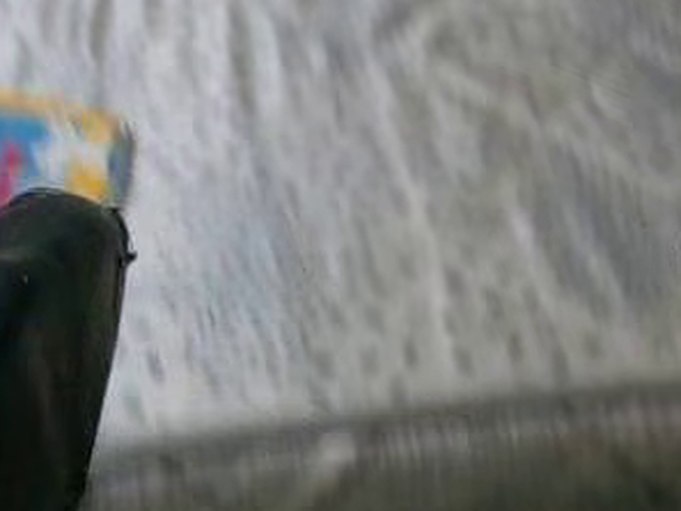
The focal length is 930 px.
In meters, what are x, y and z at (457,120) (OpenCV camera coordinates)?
(0.056, -0.065, 0.444)

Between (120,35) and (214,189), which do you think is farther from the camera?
(120,35)

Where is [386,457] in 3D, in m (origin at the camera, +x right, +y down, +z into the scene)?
(0.016, 0.069, 0.332)

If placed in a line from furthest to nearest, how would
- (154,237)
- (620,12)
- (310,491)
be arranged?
1. (620,12)
2. (154,237)
3. (310,491)

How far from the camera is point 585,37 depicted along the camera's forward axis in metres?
0.500

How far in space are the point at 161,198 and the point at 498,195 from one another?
0.480 feet

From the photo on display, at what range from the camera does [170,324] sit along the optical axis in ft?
1.153

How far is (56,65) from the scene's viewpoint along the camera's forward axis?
17.55 inches

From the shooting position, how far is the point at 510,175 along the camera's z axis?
42.1cm

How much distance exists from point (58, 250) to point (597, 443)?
298mm

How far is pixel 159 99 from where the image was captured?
43.5cm

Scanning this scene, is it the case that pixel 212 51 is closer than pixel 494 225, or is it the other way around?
pixel 494 225

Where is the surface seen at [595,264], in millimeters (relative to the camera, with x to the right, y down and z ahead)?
(106, 3, 390)

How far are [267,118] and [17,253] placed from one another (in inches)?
14.18

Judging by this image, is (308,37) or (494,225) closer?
(494,225)

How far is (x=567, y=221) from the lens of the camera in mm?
405

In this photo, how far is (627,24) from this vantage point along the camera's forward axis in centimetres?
51.3

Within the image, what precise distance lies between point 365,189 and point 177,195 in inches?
3.19

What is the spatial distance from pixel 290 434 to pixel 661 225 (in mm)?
192

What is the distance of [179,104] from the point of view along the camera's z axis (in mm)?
435

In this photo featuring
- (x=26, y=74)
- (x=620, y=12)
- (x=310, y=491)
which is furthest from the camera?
(x=620, y=12)

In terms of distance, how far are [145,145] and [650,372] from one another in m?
0.231

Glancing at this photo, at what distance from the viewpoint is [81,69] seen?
446 mm
